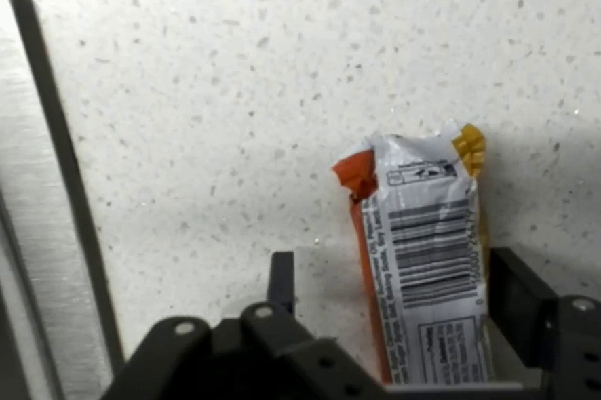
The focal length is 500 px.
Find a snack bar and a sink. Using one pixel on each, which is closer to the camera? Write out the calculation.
Snack bar: pixel (431, 255), depth ~ 15.1 cm
Sink: pixel (45, 276), depth ~ 19.7 cm
Comparison: 15.1 < 19.7
Closer to the camera: snack bar
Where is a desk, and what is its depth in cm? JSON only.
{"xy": [186, 106], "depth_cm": 17.2}
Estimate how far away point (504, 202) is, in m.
0.17
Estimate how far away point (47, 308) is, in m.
0.20
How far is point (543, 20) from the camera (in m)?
0.15
